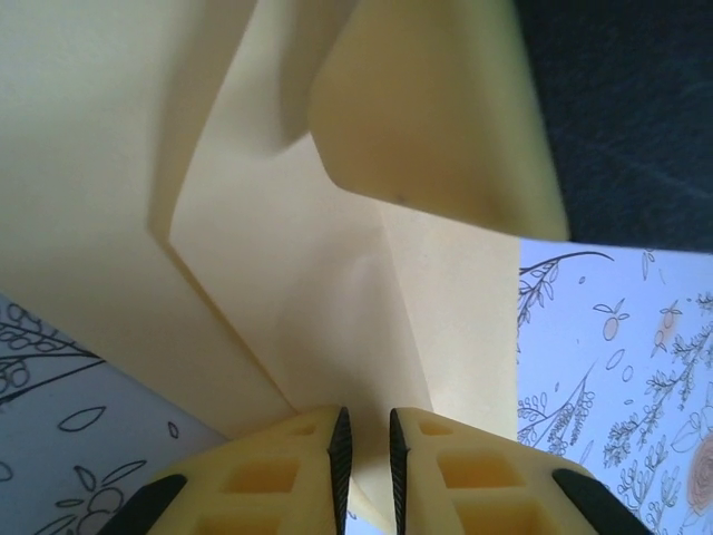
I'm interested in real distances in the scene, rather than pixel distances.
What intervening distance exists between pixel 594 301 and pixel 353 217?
9.4cm

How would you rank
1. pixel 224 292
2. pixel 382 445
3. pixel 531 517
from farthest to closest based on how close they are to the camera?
pixel 382 445
pixel 224 292
pixel 531 517

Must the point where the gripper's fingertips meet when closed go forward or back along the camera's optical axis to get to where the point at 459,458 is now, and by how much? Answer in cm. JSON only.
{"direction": "back", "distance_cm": 2.4}

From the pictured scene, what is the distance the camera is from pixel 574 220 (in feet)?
0.137

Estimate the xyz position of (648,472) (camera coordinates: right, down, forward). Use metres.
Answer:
(0.116, 0.082, 0.172)

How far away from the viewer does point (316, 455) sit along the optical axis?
6.9cm

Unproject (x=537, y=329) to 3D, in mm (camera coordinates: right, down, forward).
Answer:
(52, 18, 127)

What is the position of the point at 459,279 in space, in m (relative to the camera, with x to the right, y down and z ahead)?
(0.025, 0.003, 0.109)

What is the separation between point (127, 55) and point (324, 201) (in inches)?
1.62

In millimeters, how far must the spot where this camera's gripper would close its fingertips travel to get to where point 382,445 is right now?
12

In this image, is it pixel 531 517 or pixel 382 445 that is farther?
pixel 382 445

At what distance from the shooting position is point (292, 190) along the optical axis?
84mm

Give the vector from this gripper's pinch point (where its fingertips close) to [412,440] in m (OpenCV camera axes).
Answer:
(0.007, -0.005, -0.021)

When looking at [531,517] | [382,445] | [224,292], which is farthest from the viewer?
[382,445]

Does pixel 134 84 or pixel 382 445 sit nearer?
pixel 134 84

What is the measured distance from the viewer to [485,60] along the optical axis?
0.128ft

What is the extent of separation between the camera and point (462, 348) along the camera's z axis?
112 mm

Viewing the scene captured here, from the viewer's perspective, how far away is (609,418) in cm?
15.3

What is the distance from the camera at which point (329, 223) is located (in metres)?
0.089

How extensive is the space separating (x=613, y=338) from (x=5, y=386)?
0.164m

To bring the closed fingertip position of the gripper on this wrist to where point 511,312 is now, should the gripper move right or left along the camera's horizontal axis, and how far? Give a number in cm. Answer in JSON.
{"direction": "right", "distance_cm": 4.0}

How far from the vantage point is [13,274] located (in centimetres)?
6.4

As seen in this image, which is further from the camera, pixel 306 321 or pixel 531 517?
pixel 306 321

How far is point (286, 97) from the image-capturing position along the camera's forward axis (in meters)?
0.082

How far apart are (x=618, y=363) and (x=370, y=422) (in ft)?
0.340

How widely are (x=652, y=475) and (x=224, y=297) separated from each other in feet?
0.620
